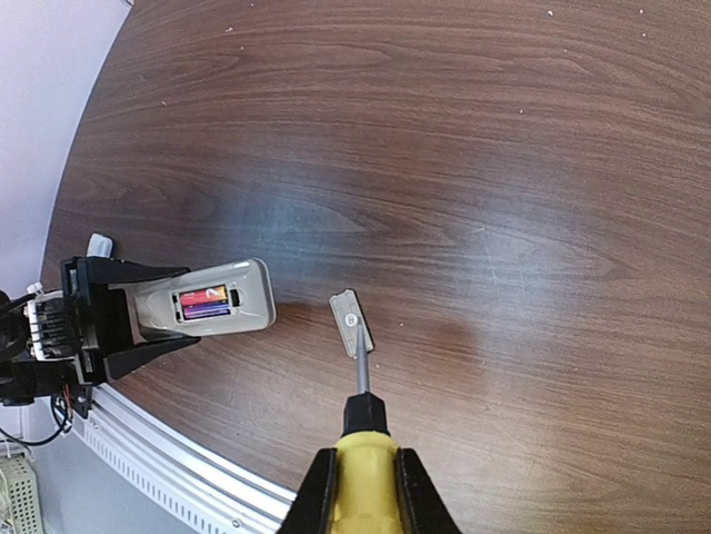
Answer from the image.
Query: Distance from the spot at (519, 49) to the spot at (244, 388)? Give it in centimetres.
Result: About 44.2 centimetres.
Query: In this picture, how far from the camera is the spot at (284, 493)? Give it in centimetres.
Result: 33.3 centimetres.
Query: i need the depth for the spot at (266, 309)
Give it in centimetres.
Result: About 24.9 centimetres from the camera.
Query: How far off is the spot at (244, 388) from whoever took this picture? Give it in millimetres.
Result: The spot at (244, 388) sits about 361 millimetres away.
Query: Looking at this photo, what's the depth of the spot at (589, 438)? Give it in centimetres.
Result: Approximately 25.5 centimetres.
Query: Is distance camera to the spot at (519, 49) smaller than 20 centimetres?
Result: no
